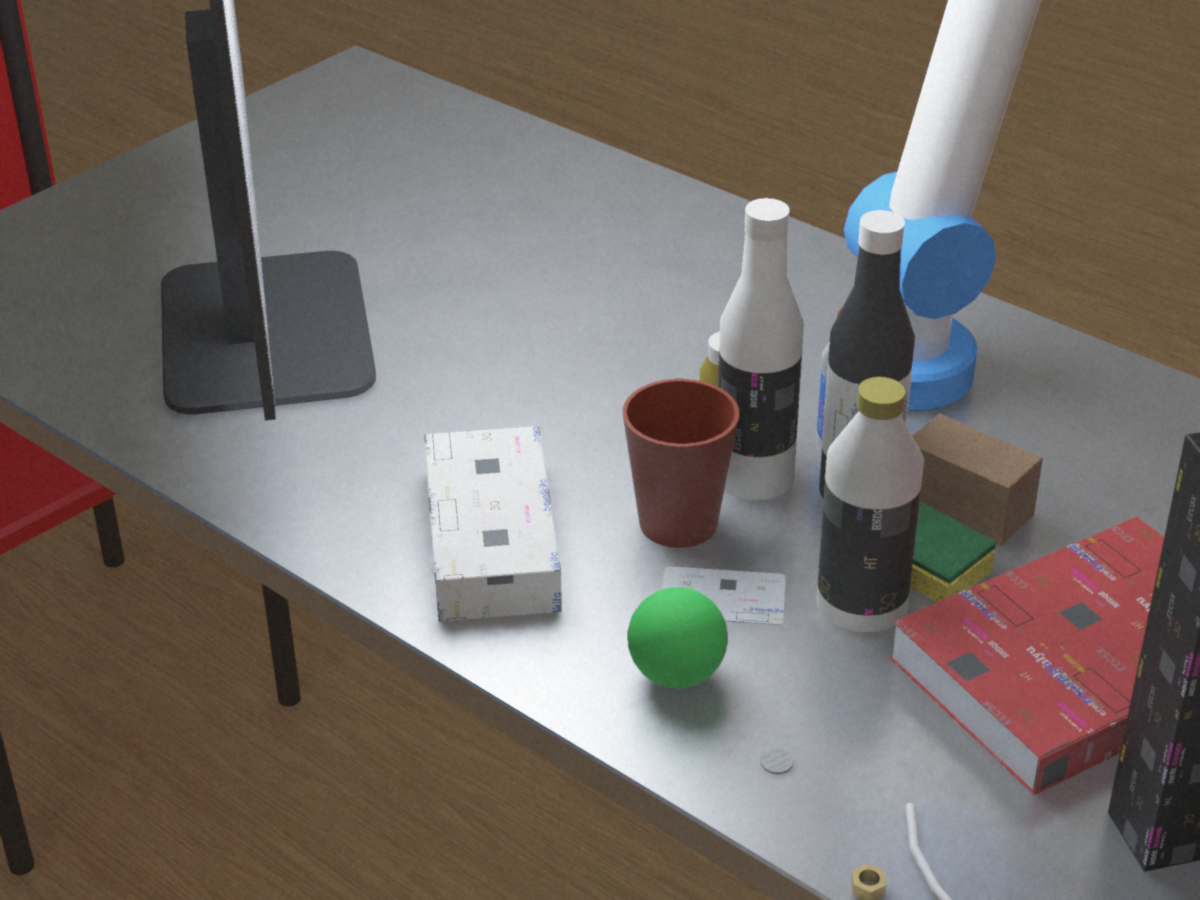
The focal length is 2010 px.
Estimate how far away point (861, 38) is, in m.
3.983
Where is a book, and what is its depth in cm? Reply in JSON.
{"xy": [1041, 653], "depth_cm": 131.2}
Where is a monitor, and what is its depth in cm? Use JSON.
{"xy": [295, 284], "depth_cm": 172.9}
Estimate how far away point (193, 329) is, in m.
1.673
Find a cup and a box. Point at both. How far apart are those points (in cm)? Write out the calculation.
Cup: at (679, 472), depth ≈ 140.1 cm
Box: at (492, 524), depth ≈ 141.6 cm
Gap across the image ≈ 13.6 cm
Depth gap = 141.6 − 140.1 = 1.5 cm
Distance = √(gap across the image² + depth gap²) = √(13.6² + 1.5²) = 13.7 cm
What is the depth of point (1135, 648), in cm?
131.5
